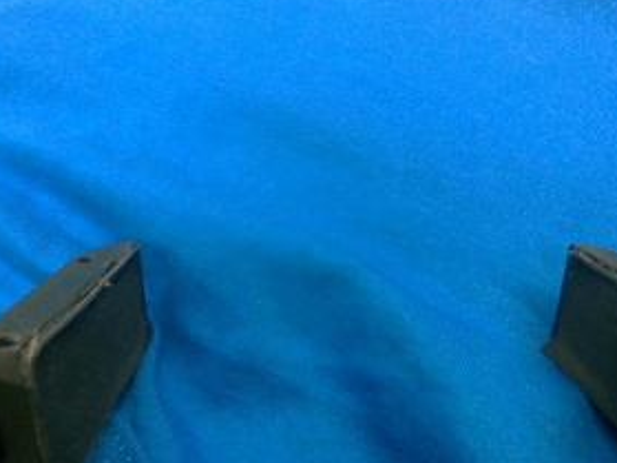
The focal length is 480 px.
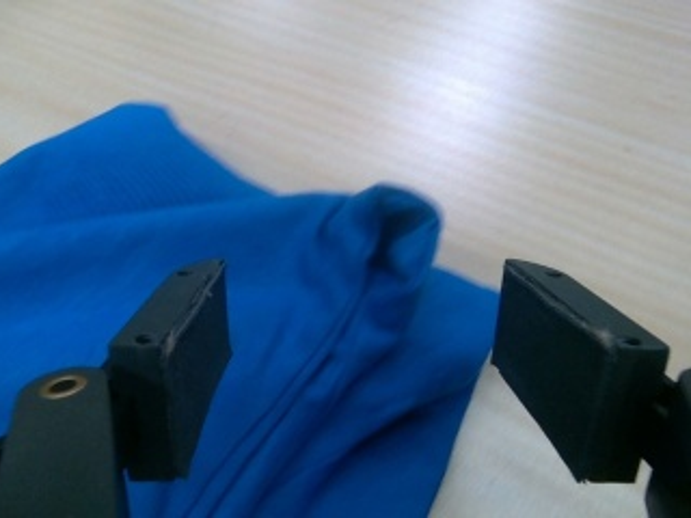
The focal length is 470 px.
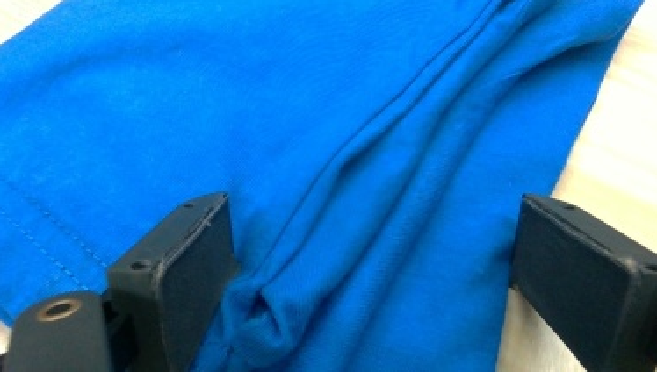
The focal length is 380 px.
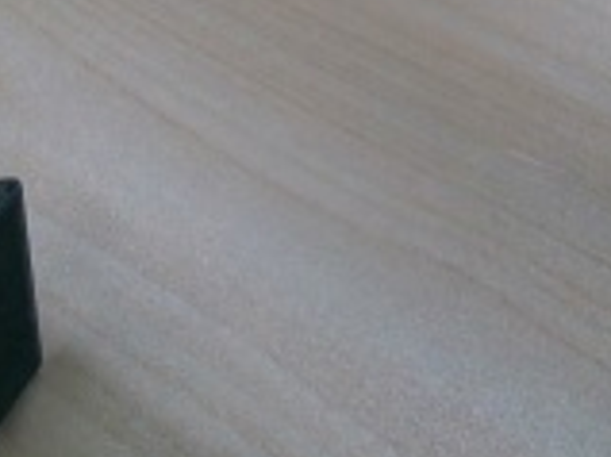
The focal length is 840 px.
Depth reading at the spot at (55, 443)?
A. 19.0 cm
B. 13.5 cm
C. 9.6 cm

C

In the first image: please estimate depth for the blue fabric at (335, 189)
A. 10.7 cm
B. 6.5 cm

A

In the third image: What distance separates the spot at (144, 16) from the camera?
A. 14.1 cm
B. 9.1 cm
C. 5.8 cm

A

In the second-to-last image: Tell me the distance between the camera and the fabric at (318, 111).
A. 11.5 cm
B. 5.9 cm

A

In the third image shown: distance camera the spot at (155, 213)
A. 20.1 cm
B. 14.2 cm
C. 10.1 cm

C

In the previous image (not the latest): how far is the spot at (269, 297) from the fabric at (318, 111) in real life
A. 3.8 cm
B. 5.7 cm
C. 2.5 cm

B

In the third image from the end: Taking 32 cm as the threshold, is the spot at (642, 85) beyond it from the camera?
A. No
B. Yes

A

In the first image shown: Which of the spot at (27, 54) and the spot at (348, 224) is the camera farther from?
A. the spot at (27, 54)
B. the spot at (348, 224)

A

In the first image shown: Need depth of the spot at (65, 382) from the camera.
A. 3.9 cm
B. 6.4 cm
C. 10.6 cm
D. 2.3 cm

B

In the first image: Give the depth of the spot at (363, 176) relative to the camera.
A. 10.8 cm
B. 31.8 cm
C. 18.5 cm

A

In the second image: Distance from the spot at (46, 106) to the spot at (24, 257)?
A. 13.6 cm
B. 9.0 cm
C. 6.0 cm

B

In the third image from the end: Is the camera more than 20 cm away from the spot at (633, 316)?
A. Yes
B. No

B

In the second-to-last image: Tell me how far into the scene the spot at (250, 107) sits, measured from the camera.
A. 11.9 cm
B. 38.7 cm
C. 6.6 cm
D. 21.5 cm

A

